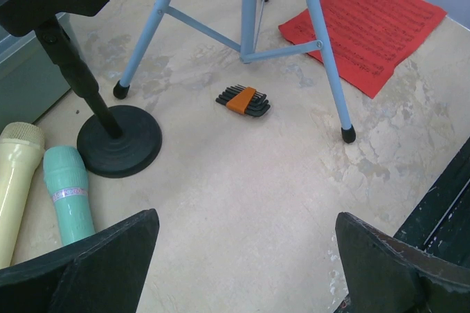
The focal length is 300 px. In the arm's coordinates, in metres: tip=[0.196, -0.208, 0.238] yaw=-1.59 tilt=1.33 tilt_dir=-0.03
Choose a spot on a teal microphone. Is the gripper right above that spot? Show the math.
Teal microphone: at (64, 170)
Going straight down, the gripper lands at: (241, 280)
Error right in the image ≈ -0.212 m
Error up in the image ≈ 0.111 m
Image right, in the arm's axes = (cos(yaw), sin(yaw)) = (cos(-1.59), sin(-1.59)) = (-0.019, -1.000)
Image up, in the arm's axes = (-sin(yaw), cos(yaw)) = (1.000, -0.019)
Move = error right × image right + error up × image up = -0.212 × (-0.019, -1.000) + 0.111 × (1.000, -0.019) = (0.115, 0.210) m
Goal = tip + move = (0.196, -0.208) + (0.115, 0.210) = (0.311, 0.002) m
Length of the move = √(0.115² + 0.210²) = 0.239 m
Lined up (within 0.02 m)? 0.239 ≥ 0.02, so no
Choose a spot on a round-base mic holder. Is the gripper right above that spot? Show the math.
Round-base mic holder: at (115, 157)
Going straight down, the gripper lands at: (241, 280)
Error right in the image ≈ -0.169 m
Error up in the image ≈ 0.144 m
Image right, in the arm's axes = (cos(yaw), sin(yaw)) = (cos(-1.59), sin(-1.59)) = (-0.019, -1.000)
Image up, in the arm's axes = (-sin(yaw), cos(yaw)) = (1.000, -0.019)
Move = error right × image right + error up × image up = -0.169 × (-0.019, -1.000) + 0.144 × (1.000, -0.019) = (0.147, 0.166) m
Goal = tip + move = (0.196, -0.208) + (0.147, 0.166) = (0.343, -0.042) m
Length of the move = √(0.147² + 0.166²) = 0.222 m
Lined up (within 0.02 m)? 0.222 ≥ 0.02, so no
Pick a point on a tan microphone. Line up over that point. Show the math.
Tan microphone: at (19, 142)
Going straight down, the gripper lands at: (241, 280)
Error right in the image ≈ -0.272 m
Error up in the image ≈ 0.143 m
Image right, in the arm's axes = (cos(yaw), sin(yaw)) = (cos(-1.59), sin(-1.59)) = (-0.019, -1.000)
Image up, in the arm's axes = (-sin(yaw), cos(yaw)) = (1.000, -0.019)
Move = error right × image right + error up × image up = -0.272 × (-0.019, -1.000) + 0.143 × (1.000, -0.019) = (0.148, 0.269) m
Goal = tip + move = (0.196, -0.208) + (0.148, 0.269) = (0.344, 0.061) m
Length of the move = √(0.148² + 0.269²) = 0.307 m
Lined up to begin with (within 0.02 m)? 0.307 ≥ 0.02, so no
